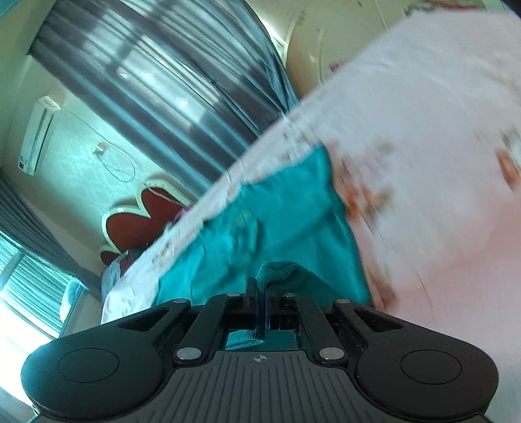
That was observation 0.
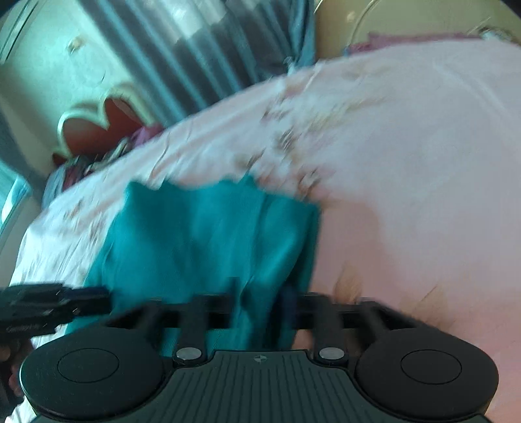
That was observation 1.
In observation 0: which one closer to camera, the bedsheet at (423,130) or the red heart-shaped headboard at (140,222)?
The bedsheet at (423,130) and the red heart-shaped headboard at (140,222) differ in depth, and the closer of them is the bedsheet.
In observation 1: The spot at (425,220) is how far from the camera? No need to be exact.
Measured from the camera, the spot at (425,220) is 0.16 m away.
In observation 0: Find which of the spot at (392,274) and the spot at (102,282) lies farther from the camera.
As for the spot at (392,274) and the spot at (102,282), the farther away is the spot at (102,282).
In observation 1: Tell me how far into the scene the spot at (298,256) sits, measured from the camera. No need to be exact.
The spot at (298,256) has a depth from the camera of 0.17 m.
